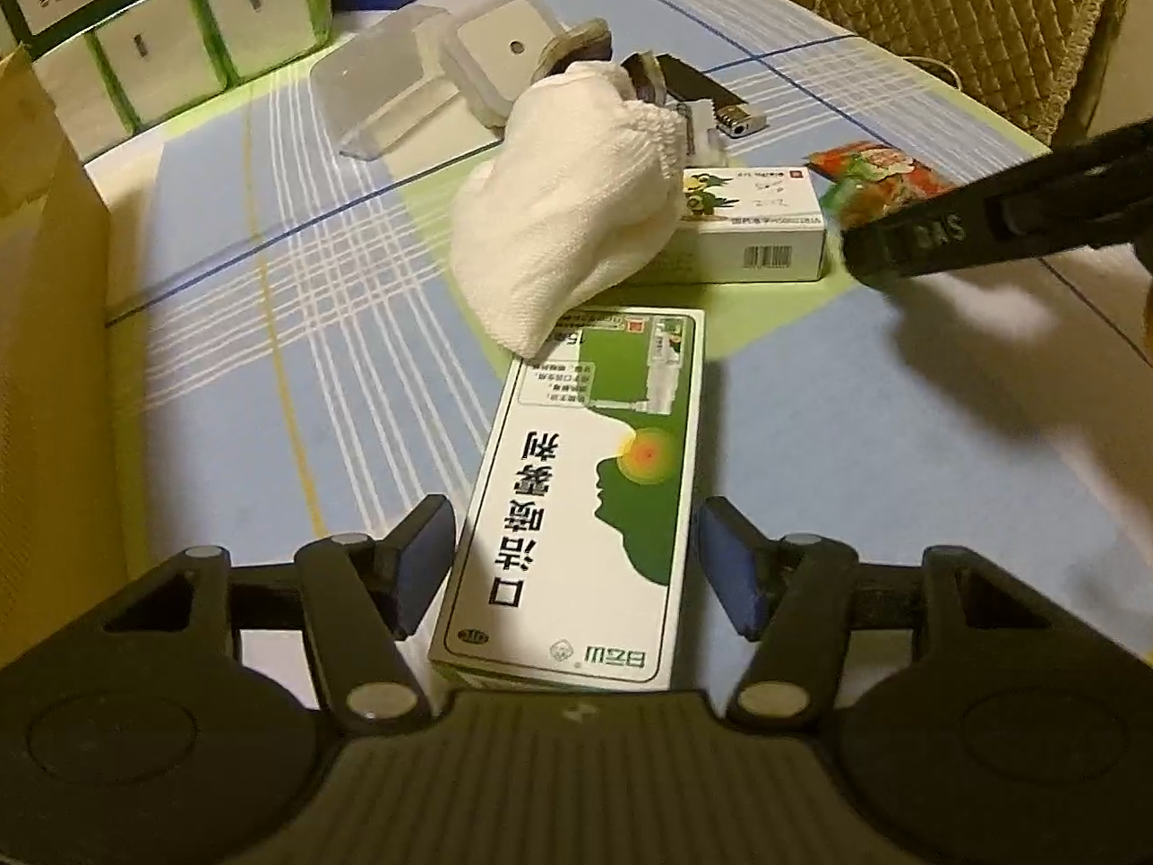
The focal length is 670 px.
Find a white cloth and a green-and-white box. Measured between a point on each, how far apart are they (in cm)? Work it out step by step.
White cloth: pixel (564, 225), depth ≈ 18.4 cm
Green-and-white box: pixel (587, 495), depth ≈ 16.5 cm
Difference across the image ≈ 7.1 cm
Depth difference = 18.4 − 16.5 = 1.9 cm
Straight-line distance = √(difference across the image² + depth difference²) = √(7.1² + 1.9²) = 7.3 cm
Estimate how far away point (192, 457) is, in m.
0.225
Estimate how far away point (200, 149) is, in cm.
37.7
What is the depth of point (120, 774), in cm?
4.1
